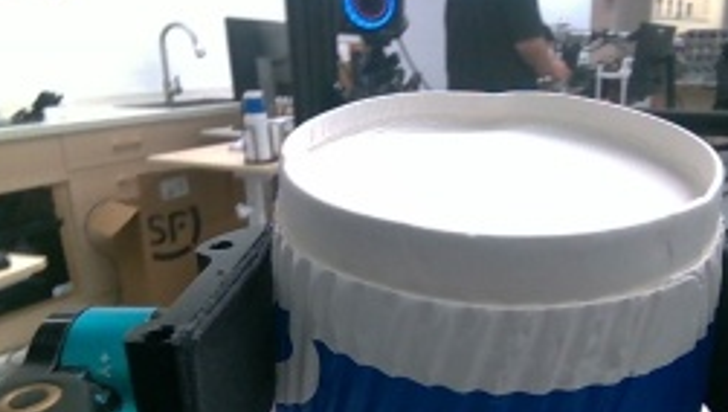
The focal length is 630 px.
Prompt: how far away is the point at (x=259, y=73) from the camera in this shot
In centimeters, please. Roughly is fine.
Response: That's 265 centimeters.

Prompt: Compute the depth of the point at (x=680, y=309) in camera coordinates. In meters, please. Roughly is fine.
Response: 0.07 meters.

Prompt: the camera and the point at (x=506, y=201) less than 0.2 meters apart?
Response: yes

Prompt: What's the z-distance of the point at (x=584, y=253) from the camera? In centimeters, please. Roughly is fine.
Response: It's 6 centimeters away.

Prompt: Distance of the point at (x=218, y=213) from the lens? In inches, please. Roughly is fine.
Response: That's 106 inches.

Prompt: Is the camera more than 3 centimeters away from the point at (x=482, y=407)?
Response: yes

